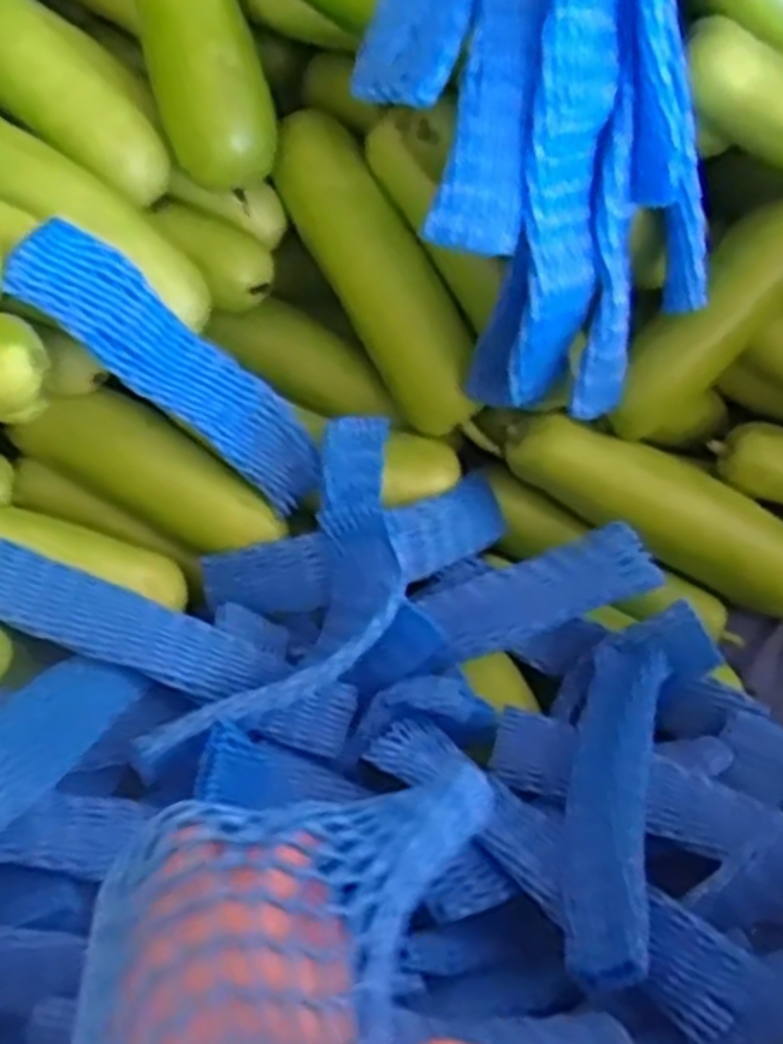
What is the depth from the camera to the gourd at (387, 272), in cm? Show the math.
Edge pixels: (289, 115), (463, 423)
Real span across the view: about 23.9 cm
Apparent span = sqrt((463 - 289)^2 + (423 - 115)^2) = 354 px
Focal length: about 1000 px
Depth = focal length * real span / apparent span = 1000 * 23.9 / 354 = 67.5 cm
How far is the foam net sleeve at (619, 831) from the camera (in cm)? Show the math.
Edge pixels: (626, 632), (600, 990)
Real span across the view: about 20.5 cm
Apparent span = sqrt((626 - 600)^2 + (990 - 632)^2) = 359 px
Depth = focal length * real span / apparent span = 1000 * 20.5 / 359 = 57.1 cm
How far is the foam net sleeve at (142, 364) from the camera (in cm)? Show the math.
Edge pixels: (20, 244), (315, 481)
Real span across the view: about 22.7 cm
Apparent span = sqrt((315 - 20)^2 + (481 - 244)^2) = 378 px
Depth = focal length * real span / apparent span = 1000 * 22.7 / 378 = 60.1 cm
